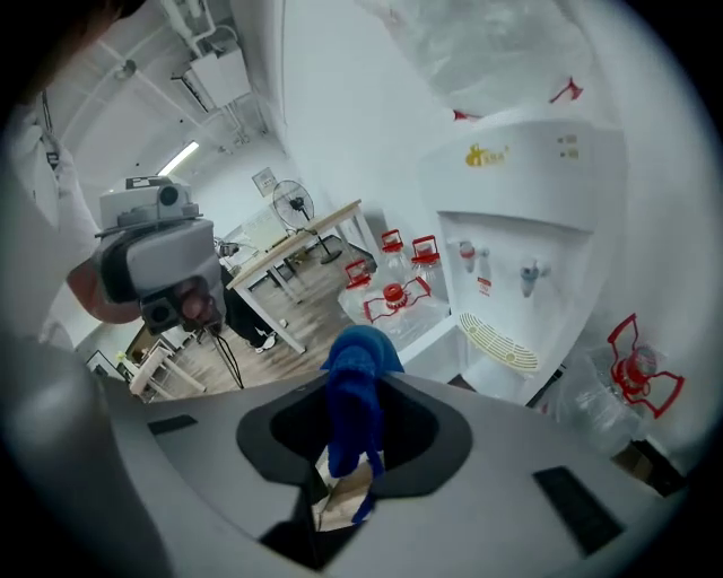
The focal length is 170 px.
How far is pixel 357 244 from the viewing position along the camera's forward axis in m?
2.297

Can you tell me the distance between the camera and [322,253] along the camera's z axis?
11.129 ft

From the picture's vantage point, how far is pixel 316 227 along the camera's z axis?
3.317 ft

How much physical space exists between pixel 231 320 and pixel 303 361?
87.1 centimetres

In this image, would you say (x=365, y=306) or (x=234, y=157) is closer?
(x=365, y=306)

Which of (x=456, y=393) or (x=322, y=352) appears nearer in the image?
(x=456, y=393)

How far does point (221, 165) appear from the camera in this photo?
2.835 metres

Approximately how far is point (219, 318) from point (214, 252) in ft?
0.177

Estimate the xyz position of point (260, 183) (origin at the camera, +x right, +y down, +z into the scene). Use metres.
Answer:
(-2.379, -2.388, 3.338)

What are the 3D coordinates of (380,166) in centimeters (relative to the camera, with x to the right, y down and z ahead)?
(10.1, -64.5, 82.2)

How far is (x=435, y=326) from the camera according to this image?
1.667 ft

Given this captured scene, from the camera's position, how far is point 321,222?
1.011m

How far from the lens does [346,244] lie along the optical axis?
82.92 inches

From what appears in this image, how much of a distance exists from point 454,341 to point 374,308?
29.9 cm

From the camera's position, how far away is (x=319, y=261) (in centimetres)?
314.0

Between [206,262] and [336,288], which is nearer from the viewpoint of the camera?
[206,262]

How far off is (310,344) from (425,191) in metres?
1.416
